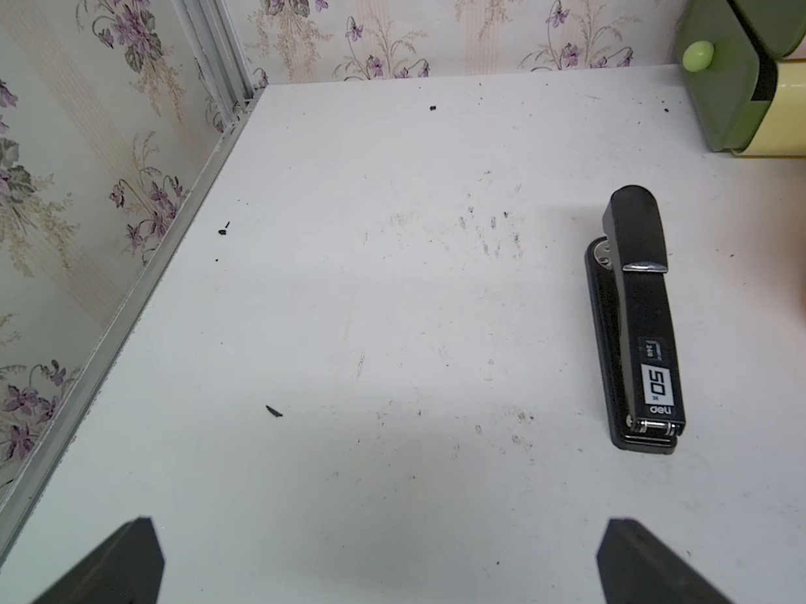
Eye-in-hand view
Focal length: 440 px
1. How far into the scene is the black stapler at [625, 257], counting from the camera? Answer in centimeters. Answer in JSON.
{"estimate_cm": 25.7}
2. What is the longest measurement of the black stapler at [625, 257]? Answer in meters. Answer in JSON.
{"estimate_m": 0.149}
